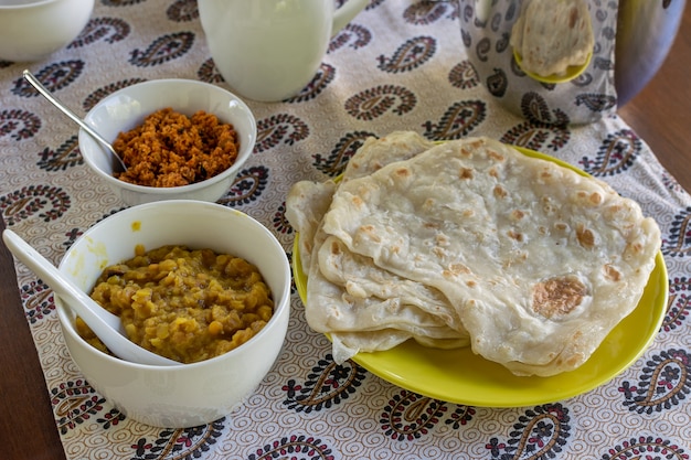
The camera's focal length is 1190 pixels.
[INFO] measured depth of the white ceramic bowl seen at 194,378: 720 mm.
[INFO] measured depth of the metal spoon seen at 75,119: 892 mm.
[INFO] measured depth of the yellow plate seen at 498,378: 787 mm.
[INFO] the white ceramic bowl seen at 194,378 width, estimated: 148 mm.
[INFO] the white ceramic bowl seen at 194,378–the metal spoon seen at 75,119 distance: 268 mm.
